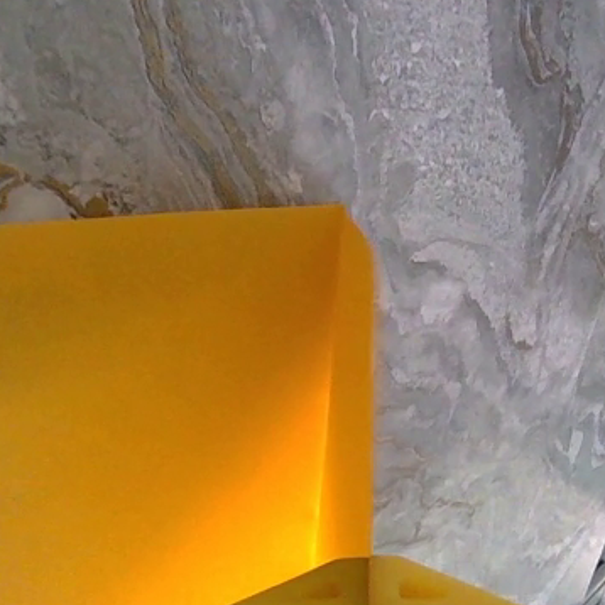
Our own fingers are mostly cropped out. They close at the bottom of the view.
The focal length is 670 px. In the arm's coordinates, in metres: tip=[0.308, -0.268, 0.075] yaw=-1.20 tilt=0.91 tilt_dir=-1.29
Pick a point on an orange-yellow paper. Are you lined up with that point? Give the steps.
Orange-yellow paper: at (122, 406)
Where the gripper would land if it went straight down: (128, 442)
Offset right in the picture ≈ 0.001 m
Offset up in the picture ≈ 0.008 m
Picture right, in the arm's axes = (cos(yaw), sin(yaw)) = (cos(-1.20), sin(-1.20)) = (0.362, -0.932)
Picture up, in the arm's axes = (-sin(yaw), cos(yaw)) = (0.932, 0.362)
Move = offset right × picture right + offset up × picture up = 0.001 × (0.362, -0.932) + 0.008 × (0.932, 0.362) = (0.008, 0.002) m
New position = tip + move = (0.308, -0.268) + (0.008, 0.002) = (0.316, -0.266) m
Length of the move = √(0.008² + 0.002²) = 0.008 m
Lined up (within 0.02 m)? 0.008 < 0.02, so yes
